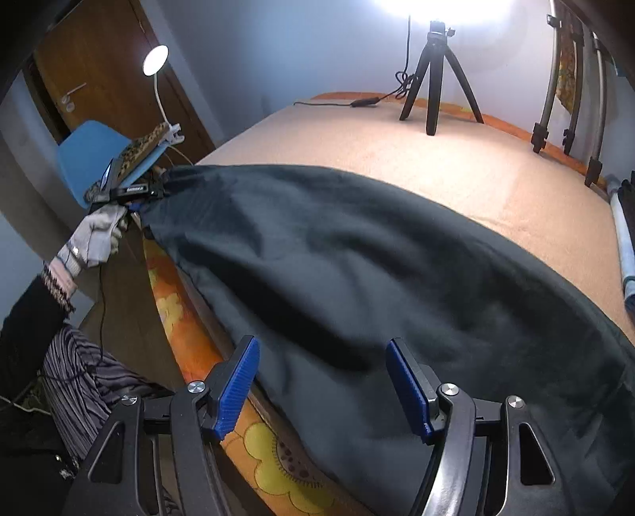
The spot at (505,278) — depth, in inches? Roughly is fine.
5 in.
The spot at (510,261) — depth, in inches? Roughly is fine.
5 in.
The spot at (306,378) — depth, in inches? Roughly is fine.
6 in.
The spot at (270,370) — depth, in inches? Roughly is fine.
7 in.
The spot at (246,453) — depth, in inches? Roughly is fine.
6 in.
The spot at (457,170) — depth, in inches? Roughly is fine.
10 in.
